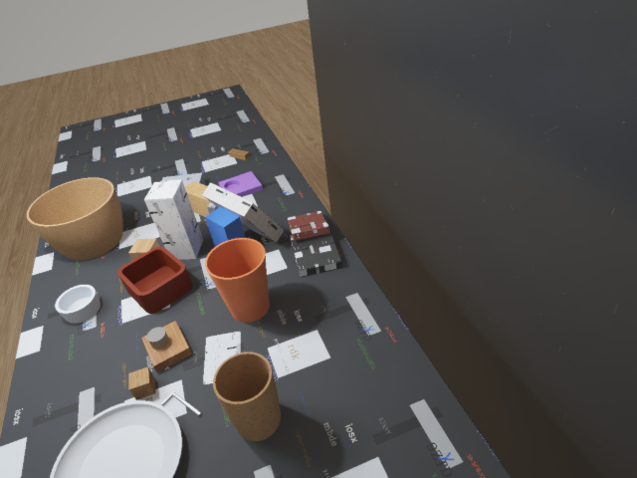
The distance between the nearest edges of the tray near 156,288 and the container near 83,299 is 45 mm.
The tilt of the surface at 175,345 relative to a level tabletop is 0 deg.
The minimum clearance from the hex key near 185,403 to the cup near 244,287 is 144 mm.
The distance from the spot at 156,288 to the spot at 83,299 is 166 mm.
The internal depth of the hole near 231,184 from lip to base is 11 mm.
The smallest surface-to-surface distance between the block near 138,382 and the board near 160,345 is 8 mm.
